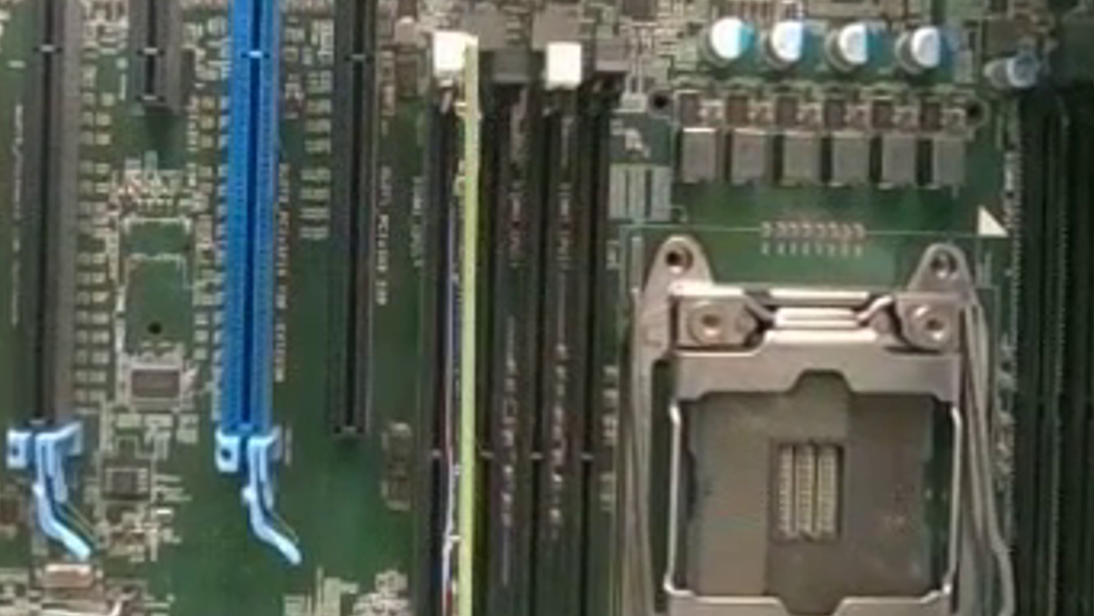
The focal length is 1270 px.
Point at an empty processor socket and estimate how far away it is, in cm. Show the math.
Location: (803, 473)
Endpoints: (624, 484), (993, 494)
Size in the image = √((993 − 624)² + (494 − 484)²) = 369 px
Actual size ≈ 7.8 cm
Distance = focal length × actual size / size in the image = 1270 × 7.8 / 369 = 26.8 cm
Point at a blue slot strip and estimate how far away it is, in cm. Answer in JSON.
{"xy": [248, 239], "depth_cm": 25.4}
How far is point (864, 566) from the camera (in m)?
0.260
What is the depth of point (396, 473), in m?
0.259
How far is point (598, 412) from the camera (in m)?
0.258
